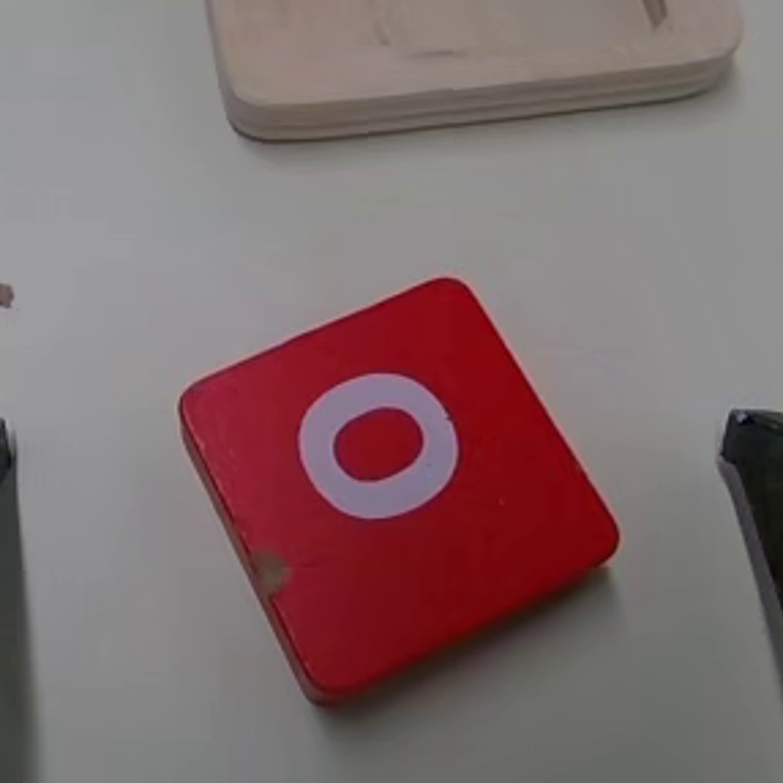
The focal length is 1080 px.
viewer distance to the red block at (402, 495): 10 cm.
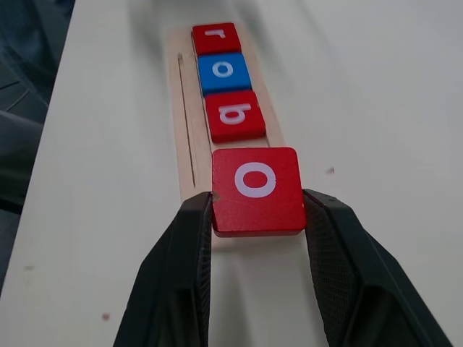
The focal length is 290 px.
viewer distance to the red block at (257, 202): 9 cm.
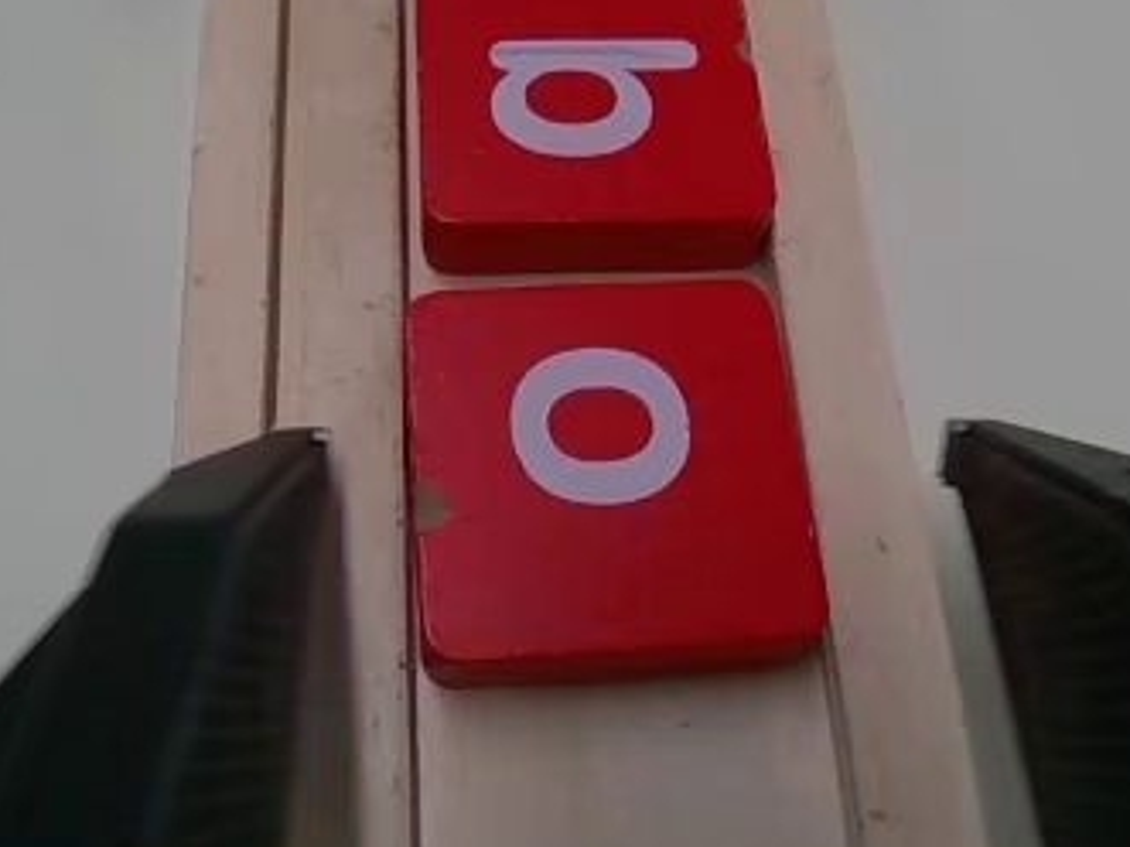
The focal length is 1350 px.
viewer distance to the wooden tray: 10 cm.
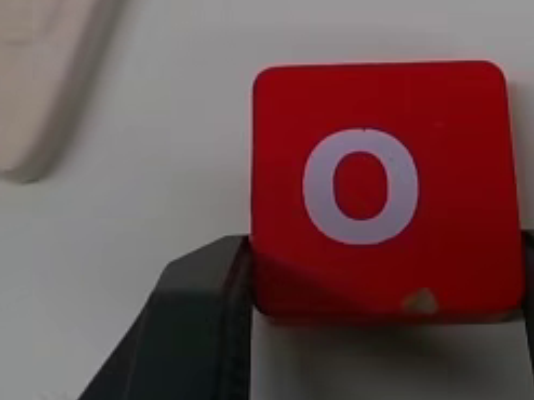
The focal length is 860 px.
viewer distance to the red block at (383, 167): 10 cm.
